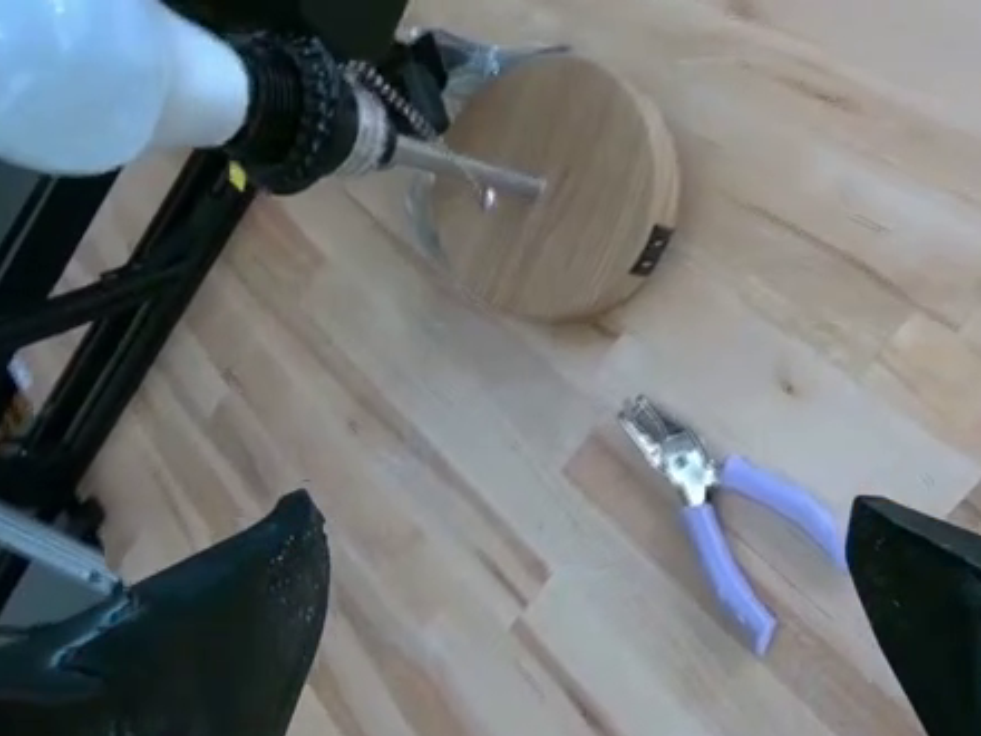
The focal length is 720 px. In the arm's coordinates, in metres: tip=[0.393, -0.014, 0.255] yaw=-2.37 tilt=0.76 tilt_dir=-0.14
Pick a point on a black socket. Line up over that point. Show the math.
Black socket: pixel (304, 112)
Spot straight below the gripper: (839, 554)
Error right in the image ≈ -0.155 m
Error up in the image ≈ 0.166 m
Image right, in the arm's axes = (cos(yaw), sin(yaw)) = (cos(-2.37), sin(-2.37)) = (-0.717, -0.697)
Image up, in the arm's axes = (-sin(yaw), cos(yaw)) = (0.697, -0.717)
Move = error right * image right + error up * image up = -0.155 * (-0.717, -0.697) + 0.166 * (0.697, -0.717) = (0.227, -0.011) m
Goal = tip + move = (0.393, -0.014) + (0.227, -0.011) = (0.620, -0.025) m
Distance to move = sqrt(0.227^2 + (-0.011)^2) = 0.227 m
Lined up already (within 0.02 m)? 0.227 >= 0.02, so no
